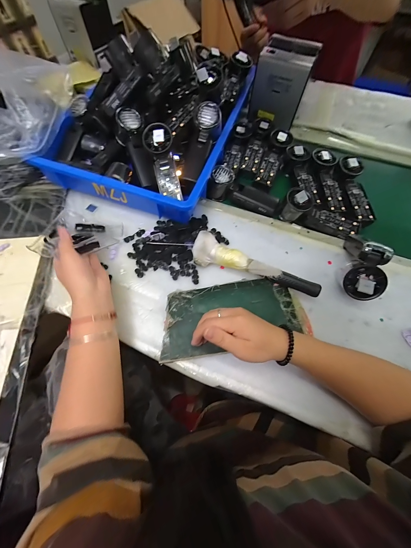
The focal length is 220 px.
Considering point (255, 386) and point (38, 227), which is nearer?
point (255, 386)

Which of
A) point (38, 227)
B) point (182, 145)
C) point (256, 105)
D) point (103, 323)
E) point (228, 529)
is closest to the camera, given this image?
point (228, 529)

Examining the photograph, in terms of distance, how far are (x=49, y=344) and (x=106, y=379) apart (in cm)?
15.8

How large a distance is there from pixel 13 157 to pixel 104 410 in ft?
1.546

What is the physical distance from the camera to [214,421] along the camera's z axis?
0.458m

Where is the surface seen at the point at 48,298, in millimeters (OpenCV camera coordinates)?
(-273, 42, 375)

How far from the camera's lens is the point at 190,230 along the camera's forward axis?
1.430 feet

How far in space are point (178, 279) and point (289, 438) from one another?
0.344 metres

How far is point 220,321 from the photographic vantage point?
278 millimetres

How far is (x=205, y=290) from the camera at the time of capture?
36.4 cm

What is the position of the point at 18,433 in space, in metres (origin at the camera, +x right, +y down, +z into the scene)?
(-0.250, 0.213, 0.288)

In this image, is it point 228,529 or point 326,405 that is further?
point 326,405

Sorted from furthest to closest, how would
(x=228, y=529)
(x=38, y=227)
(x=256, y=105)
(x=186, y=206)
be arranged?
(x=256, y=105) > (x=38, y=227) > (x=186, y=206) > (x=228, y=529)

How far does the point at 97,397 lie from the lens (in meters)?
0.268

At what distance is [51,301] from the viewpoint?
376 mm

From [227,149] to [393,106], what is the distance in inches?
21.00

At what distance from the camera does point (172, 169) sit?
17.27 inches

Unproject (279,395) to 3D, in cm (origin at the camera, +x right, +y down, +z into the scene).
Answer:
(11.0, 18.0, 32.0)

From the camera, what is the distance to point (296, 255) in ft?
1.392

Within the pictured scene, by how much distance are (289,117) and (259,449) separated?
733mm

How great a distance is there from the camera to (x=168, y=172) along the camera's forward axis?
1.441ft

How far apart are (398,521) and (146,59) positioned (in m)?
0.712

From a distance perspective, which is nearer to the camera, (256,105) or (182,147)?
(182,147)
